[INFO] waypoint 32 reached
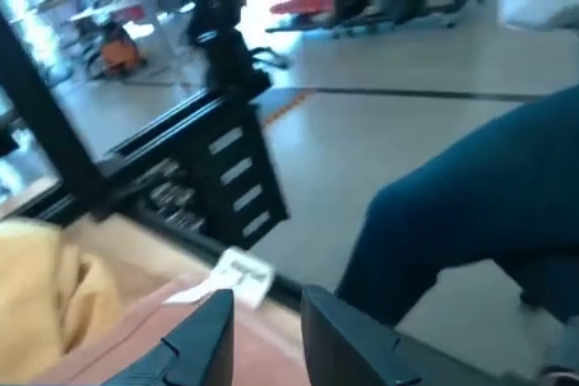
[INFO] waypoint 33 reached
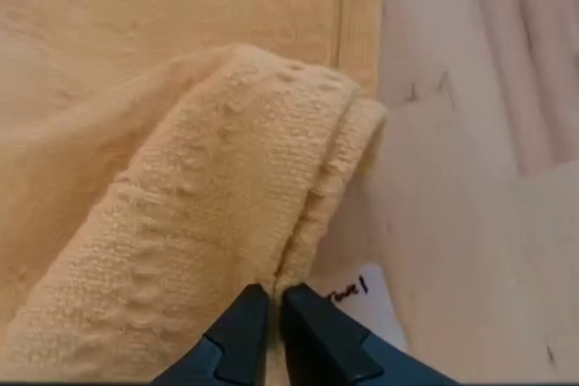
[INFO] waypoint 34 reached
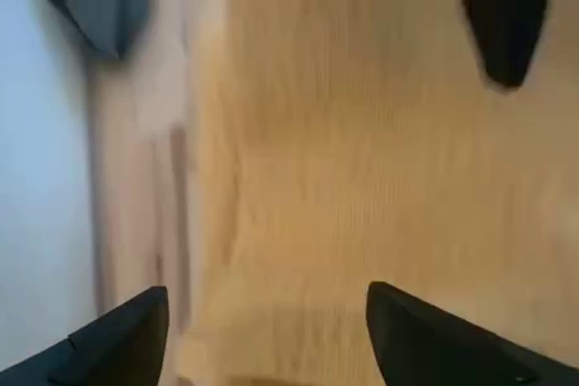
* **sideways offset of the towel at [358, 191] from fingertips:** right: 3.9cm
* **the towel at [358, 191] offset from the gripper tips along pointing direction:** 6.4cm
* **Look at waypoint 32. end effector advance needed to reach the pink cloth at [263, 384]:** 7.2cm
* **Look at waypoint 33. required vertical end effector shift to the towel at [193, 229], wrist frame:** up: 1.8cm
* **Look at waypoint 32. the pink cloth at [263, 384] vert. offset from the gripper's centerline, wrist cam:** down: 8.7cm
